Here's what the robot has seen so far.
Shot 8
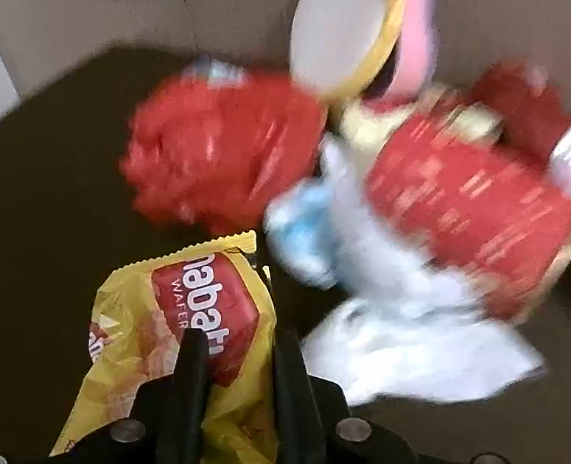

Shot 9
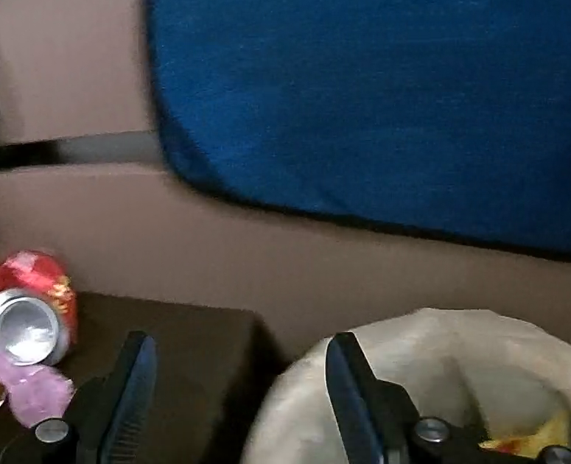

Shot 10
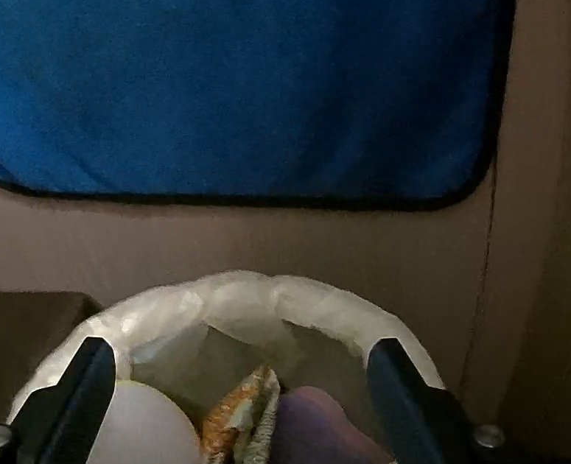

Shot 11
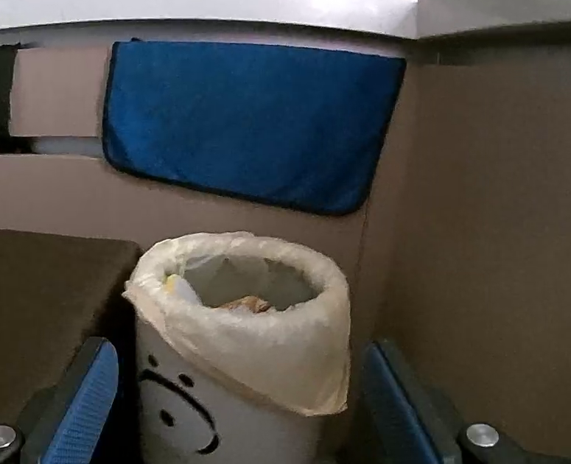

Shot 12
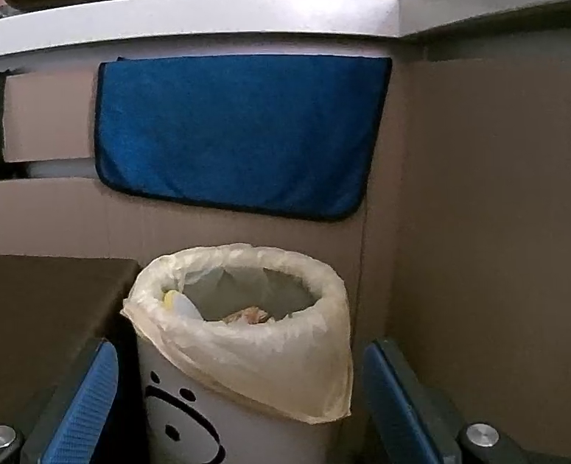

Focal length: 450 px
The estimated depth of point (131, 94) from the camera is 534 mm.
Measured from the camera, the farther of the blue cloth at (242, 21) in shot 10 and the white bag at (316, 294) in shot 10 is the white bag.
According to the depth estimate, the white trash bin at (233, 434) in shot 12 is 406 mm from the camera.
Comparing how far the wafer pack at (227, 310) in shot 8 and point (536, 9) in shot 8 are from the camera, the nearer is the wafer pack at (227, 310) in shot 8.
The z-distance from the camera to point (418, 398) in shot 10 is 90 mm.
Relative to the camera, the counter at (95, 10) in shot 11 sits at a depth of 478 mm.
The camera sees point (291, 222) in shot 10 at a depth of 290 mm.
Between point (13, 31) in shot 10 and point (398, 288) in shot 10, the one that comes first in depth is point (13, 31) in shot 10.
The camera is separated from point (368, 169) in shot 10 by 256 mm.
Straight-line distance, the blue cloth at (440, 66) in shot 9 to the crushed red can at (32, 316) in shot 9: 293 mm.
